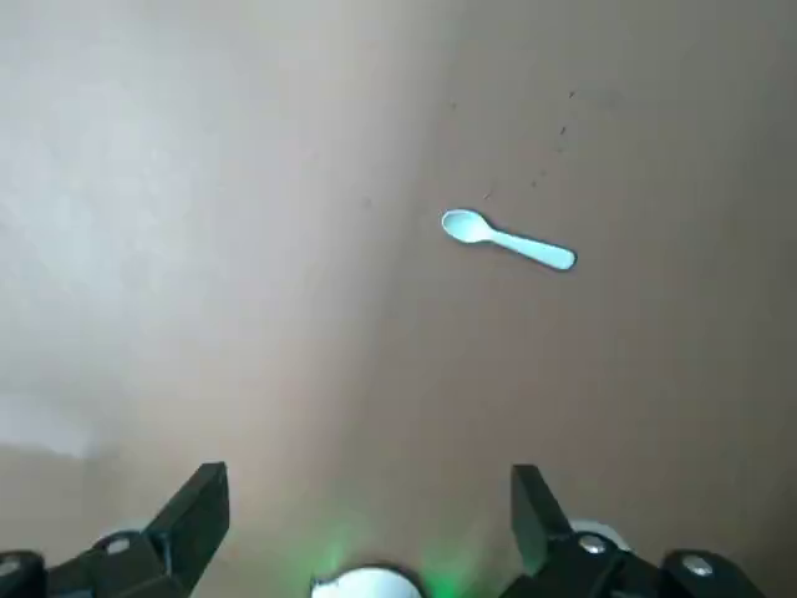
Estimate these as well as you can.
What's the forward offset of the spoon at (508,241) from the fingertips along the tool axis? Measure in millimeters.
395 mm
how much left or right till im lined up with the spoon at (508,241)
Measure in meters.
0.128 m to the right
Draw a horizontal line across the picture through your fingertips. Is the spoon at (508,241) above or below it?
above
